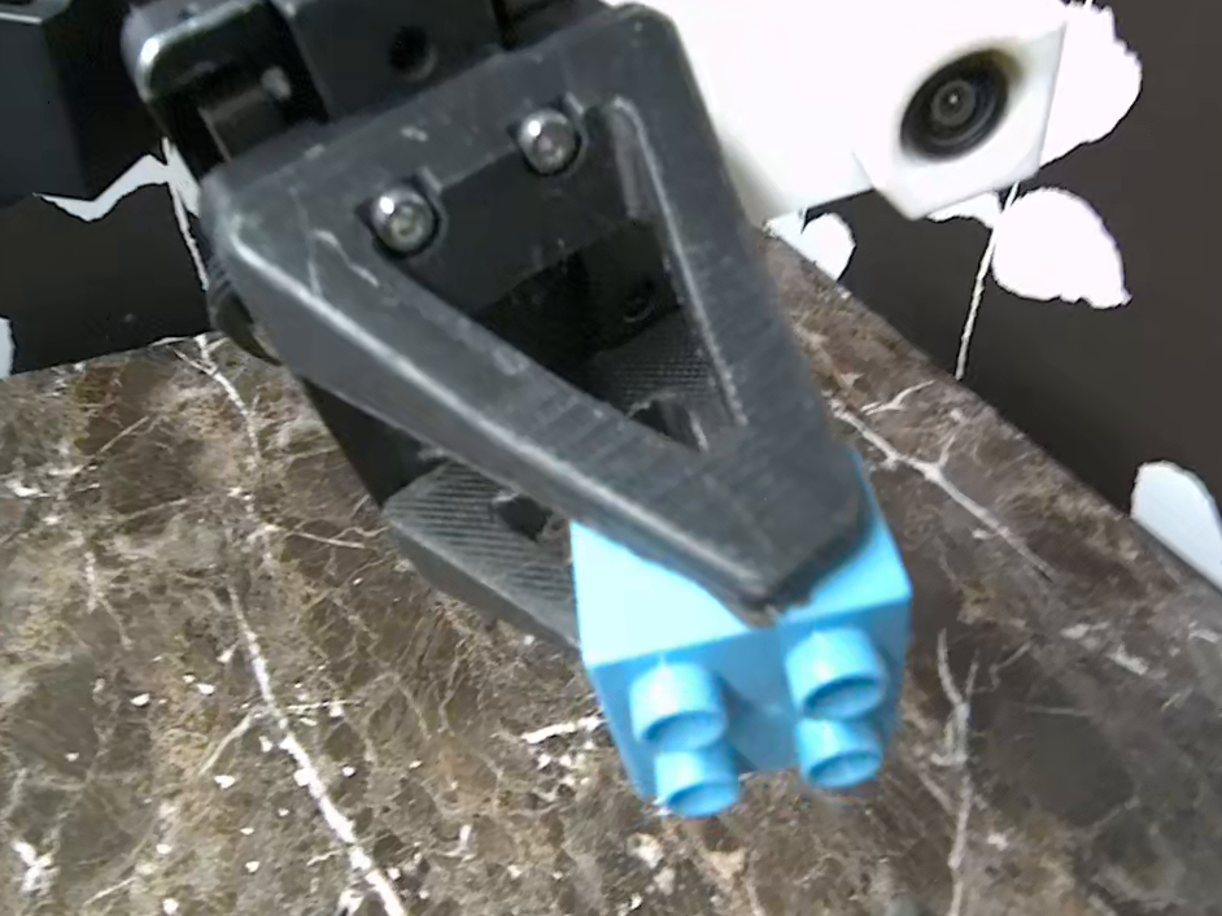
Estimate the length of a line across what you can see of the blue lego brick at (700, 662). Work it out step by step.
Physical size ≈ 3.2 cm
Opposite edges: (589, 675), (907, 640)
Apparent size = √((907 − 589)² + (675 − 640)²) = 320 px
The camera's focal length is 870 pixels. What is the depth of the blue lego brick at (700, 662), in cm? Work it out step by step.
Depth = focal length × physical size ÷ apparent size = 870 × 3.2 ÷ 320 = 8.7 cm
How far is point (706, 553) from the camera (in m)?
0.08
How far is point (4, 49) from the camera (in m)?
0.17
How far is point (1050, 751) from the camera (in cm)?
43.4
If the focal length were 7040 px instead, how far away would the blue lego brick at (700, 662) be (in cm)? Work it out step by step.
Depth = focal length × physical size ÷ apparent size = 7040 × 3.2 ÷ 320 = 70.4 cm
